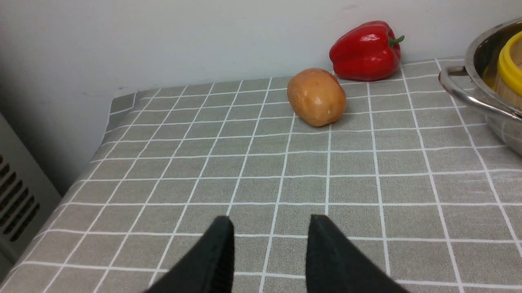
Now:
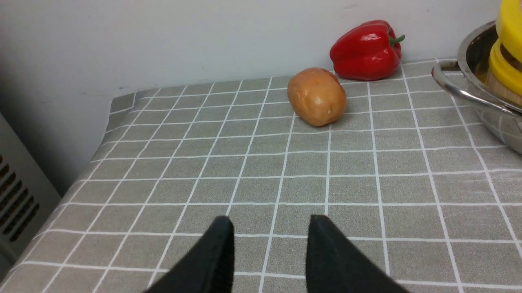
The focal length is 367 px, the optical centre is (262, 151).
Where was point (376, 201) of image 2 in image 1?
[376, 201]
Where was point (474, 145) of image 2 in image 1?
[474, 145]
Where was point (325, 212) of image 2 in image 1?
[325, 212]
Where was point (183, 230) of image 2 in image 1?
[184, 230]
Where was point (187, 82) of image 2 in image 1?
[187, 83]
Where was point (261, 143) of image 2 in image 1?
[261, 143]
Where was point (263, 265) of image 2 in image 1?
[263, 265]
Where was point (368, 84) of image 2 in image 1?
[367, 84]
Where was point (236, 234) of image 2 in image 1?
[237, 234]
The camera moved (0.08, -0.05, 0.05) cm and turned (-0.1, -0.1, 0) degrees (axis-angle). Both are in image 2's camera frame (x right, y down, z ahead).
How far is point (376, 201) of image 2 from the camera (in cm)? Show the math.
Same point in image 1: (376, 201)
Lens distortion: small
With the camera's turn undone = (376, 201) rotated by (0.1, 0.1, 0) degrees = (377, 200)
Disparity in x = 377 - 376 = 1 px, too small to triangulate
Depth ≈ 32.9 cm
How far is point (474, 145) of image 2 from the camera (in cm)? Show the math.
Same point in image 1: (474, 145)
Lens distortion: small
With the camera's turn undone = (474, 145) rotated by (0.1, 0.1, 0) degrees = (475, 144)
Disparity in x = 475 - 474 = 1 px, too small to triangulate
Depth ≈ 36.4 cm
